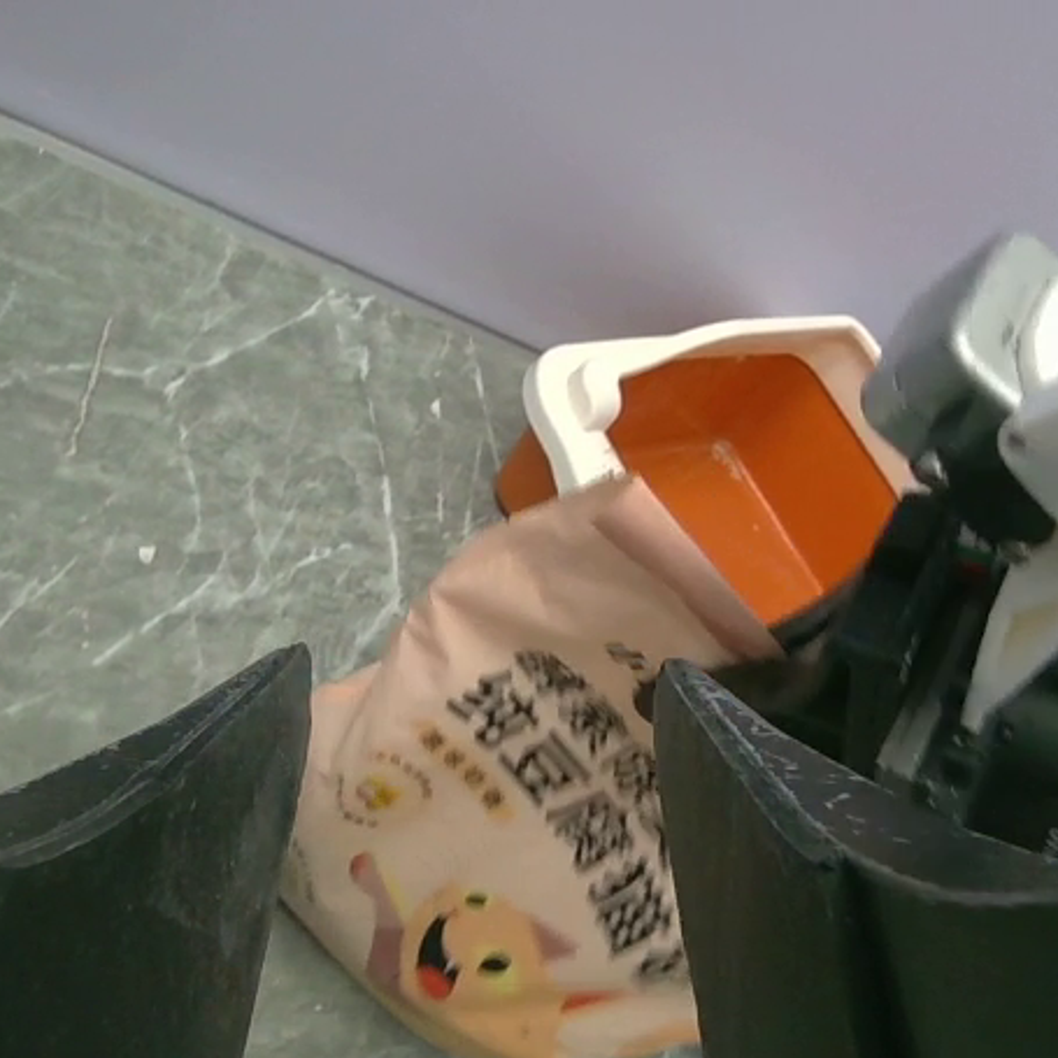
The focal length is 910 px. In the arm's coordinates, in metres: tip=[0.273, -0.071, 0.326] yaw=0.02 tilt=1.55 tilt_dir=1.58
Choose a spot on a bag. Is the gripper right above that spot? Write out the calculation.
Bag: pixel (545, 815)
Going straight down, the gripper lands at: (51, 1010)
Gap right in the image ≈ 0.121 m
Gap up in the image ≈ 0.056 m
Image right, in the arm's axes = (cos(yaw), sin(yaw)) = (cos(0.02), sin(0.02)) = (1.000, 0.020)
Image up, in the arm's axes = (-sin(yaw), cos(yaw)) = (-0.020, 1.000)
Move = gap right · image right + gap up · image up = 0.121 · (1.000, 0.020) + 0.056 · (-0.020, 1.000) = (0.120, 0.058) m
Goal = tip + move = (0.273, -0.071) + (0.120, 0.058) = (0.393, -0.013) m
Length of the move = √(0.120² + 0.058²) = 0.133 m
Lined up (within 0.02 m)? 0.133 ≥ 0.02, so no
